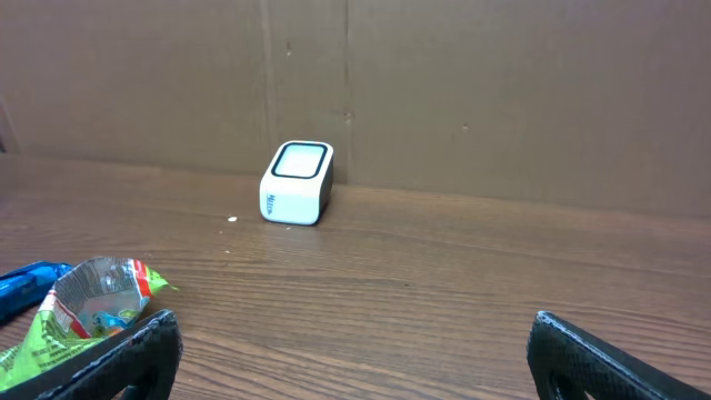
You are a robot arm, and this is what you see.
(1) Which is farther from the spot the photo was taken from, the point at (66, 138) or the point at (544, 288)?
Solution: The point at (66, 138).
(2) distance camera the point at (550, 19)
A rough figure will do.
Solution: About 490 millimeters.
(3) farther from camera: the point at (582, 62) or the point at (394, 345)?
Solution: The point at (582, 62).
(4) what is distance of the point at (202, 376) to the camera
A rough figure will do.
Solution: About 295 millimeters.
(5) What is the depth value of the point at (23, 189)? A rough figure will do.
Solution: About 638 millimeters.
